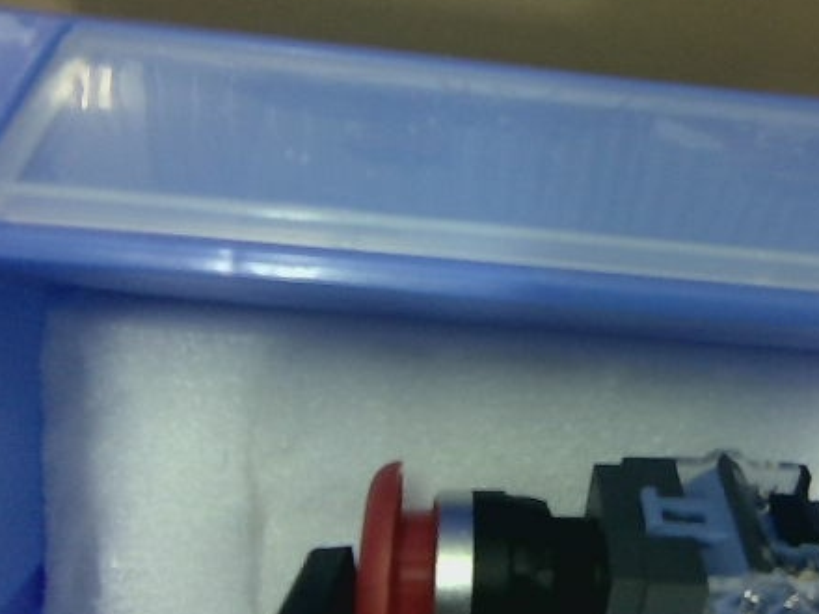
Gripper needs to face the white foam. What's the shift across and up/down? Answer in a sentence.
The gripper is lined up with the white foam once it moves 74 mm left and 22 mm up.
